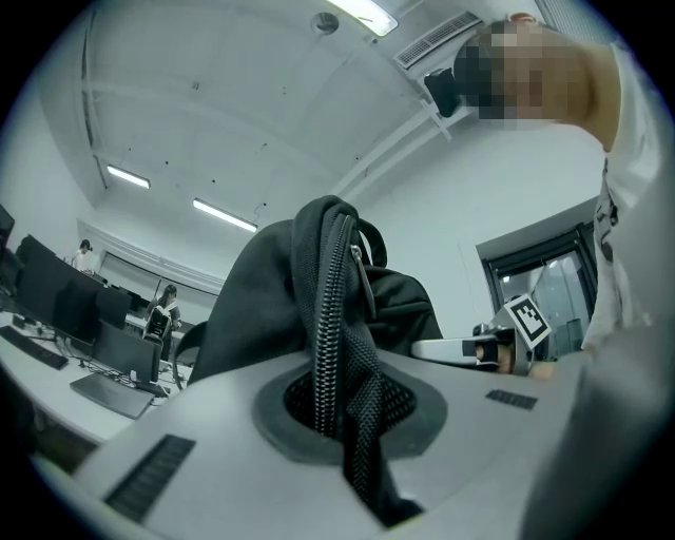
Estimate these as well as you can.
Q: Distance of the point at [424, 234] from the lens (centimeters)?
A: Around 118.1 cm.
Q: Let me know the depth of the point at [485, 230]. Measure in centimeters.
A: Its depth is about 77.8 cm.
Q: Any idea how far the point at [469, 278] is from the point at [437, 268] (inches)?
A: Estimated: 9.7 in.
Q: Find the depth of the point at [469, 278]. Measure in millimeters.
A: 803 mm or so.
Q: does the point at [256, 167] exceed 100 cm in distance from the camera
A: Yes
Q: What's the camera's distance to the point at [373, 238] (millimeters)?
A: I'd estimate 310 mm.
